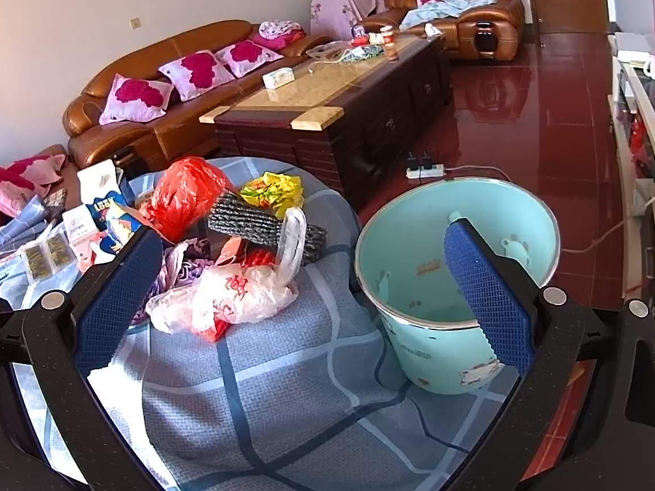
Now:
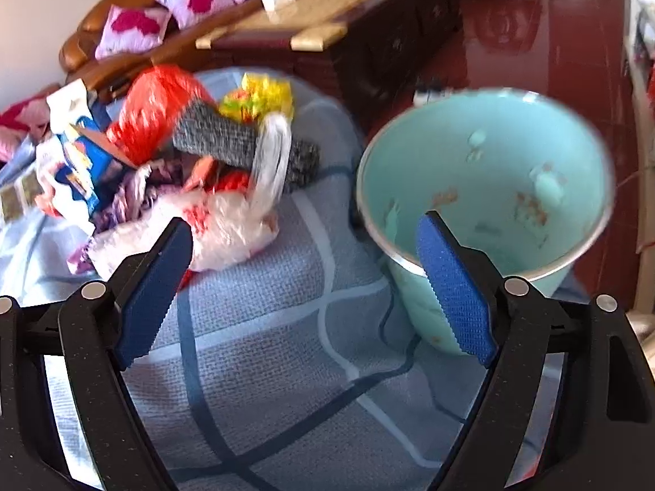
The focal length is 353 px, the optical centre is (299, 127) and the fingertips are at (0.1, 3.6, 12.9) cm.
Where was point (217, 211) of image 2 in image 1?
[254, 280]
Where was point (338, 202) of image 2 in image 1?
[341, 272]
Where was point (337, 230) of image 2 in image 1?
[340, 293]
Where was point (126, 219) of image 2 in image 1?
[168, 285]
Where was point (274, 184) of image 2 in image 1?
[294, 260]
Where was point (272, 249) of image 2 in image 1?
[292, 307]
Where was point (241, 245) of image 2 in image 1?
[271, 304]
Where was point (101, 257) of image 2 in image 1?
[156, 313]
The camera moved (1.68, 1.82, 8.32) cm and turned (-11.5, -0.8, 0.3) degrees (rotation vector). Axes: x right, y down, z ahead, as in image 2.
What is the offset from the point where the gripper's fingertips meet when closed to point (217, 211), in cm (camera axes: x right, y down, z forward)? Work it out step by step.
In image 1: (254, 280)
Lens distortion: small
With the camera's turn undone = (254, 280) rotated by (11.5, 0.8, -0.3) degrees = (262, 202)
Parallax in x = 262 − 217 = 45 px
Pixels from centre = 262 − 299 = -37 px
Depth = (focal length × move right − pixels from centre × move ahead) / parallax = (353 × 1.68 − (-37) × 8.32) / 45 = (593.04 − (-307.84)) / 45 = 900.88 / 45 = 20.0 cm
Right of the camera ≈ -4.8 cm
Down from the camera ≈ 5.0 cm
Offset = (right, down, depth) − fingertips = (-4.8, 5.0, 20.0) − (0.1, 3.6, 12.9) = (-4.9, 1.4, 7.1) cm
Is that point where the fingertips would close? no
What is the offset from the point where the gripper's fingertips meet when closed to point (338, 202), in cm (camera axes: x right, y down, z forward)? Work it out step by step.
In image 1: (341, 272)
Lens distortion: small
With the camera's turn undone = (341, 272) rotated by (11.5, 0.8, -0.3) degrees = (344, 194)
Parallax in y = 194 − 202 = -8 px, too small to triangulate
Estimated depth ≈ 25.9 cm
Right of the camera = (x − centre x) × depth / focal length = (338 − 299) × 25.9 / 353 = 2.9 cm
Down from the camera = (y − centre y) × depth / focal length = (202 − 127) × 25.9 / 353 = 5.5 cm
Offset = (right, down, depth) − fingertips = (2.9, 5.5, 25.9) − (0.1, 3.6, 12.9) = (2.8, 1.9, 13.0) cm
Is that point where the fingertips would close? no
